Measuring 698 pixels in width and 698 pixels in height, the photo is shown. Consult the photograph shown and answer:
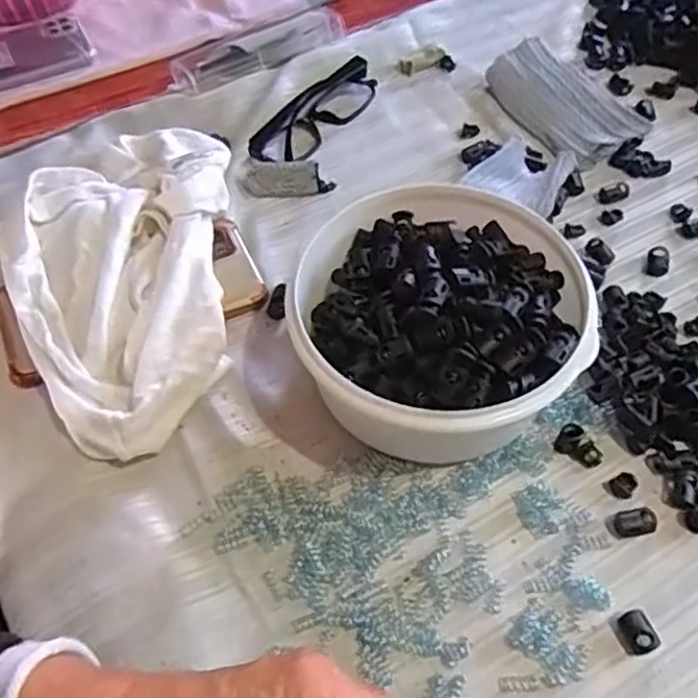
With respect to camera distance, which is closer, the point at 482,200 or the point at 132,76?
the point at 482,200

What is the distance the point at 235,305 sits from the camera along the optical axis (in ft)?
1.498

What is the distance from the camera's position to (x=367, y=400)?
1.096ft

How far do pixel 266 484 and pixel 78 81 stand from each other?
0.463 metres

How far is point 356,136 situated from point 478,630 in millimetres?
384

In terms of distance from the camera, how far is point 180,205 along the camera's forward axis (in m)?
0.449

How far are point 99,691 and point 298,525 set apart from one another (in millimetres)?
133

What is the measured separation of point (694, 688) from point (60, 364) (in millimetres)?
371

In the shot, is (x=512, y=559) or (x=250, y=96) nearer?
(x=512, y=559)

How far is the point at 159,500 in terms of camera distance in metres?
0.383

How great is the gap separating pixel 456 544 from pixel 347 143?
1.097 feet

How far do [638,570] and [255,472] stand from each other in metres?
0.210

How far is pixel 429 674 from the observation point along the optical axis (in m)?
0.328

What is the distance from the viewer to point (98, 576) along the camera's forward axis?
0.355 meters

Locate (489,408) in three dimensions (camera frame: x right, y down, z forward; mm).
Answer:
(66, 28, 323)

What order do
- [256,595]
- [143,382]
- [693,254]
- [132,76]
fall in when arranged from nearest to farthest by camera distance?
[256,595] < [143,382] < [693,254] < [132,76]

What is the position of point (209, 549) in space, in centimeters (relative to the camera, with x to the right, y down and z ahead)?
(-7.4, 10.7, 36.6)

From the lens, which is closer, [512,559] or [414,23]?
[512,559]

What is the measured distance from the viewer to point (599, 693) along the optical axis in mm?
322

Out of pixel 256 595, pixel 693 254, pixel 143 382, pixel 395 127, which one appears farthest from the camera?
pixel 395 127

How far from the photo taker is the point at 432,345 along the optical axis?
347 millimetres

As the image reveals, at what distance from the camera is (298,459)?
394 millimetres

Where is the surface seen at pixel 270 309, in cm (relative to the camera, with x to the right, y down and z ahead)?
(-5.2, -2.6, 45.2)
